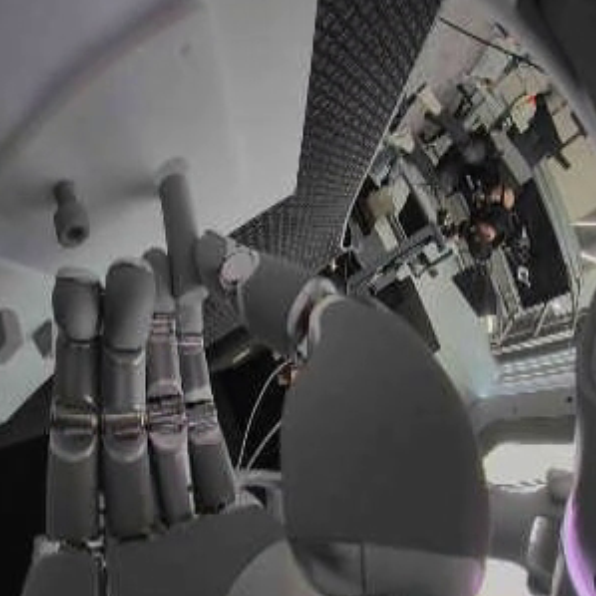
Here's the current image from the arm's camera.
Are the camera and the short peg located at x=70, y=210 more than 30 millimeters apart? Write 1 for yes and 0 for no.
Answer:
1
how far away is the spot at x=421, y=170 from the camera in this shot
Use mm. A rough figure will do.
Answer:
2427
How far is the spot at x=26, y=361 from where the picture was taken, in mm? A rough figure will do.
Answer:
136
